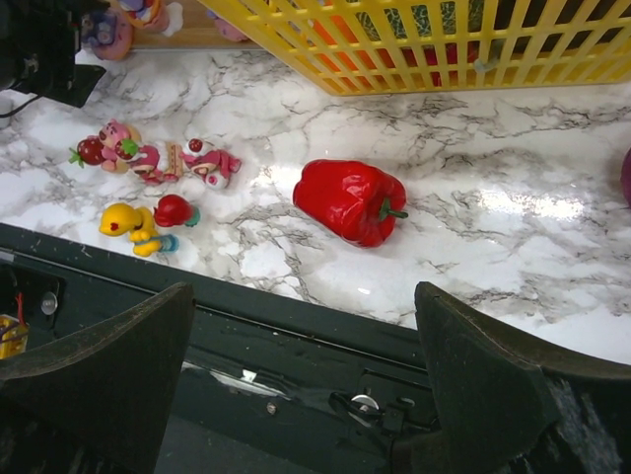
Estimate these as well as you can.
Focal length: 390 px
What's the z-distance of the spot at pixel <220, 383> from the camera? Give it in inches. about 16.4 inches
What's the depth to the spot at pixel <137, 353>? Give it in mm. about 102 millimetres
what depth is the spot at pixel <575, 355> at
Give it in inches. about 3.1 inches
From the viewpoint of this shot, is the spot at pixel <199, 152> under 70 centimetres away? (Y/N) Y
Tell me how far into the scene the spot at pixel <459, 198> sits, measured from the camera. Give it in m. about 0.343 metres
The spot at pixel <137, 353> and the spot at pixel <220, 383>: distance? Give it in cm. about 34.4 centimetres
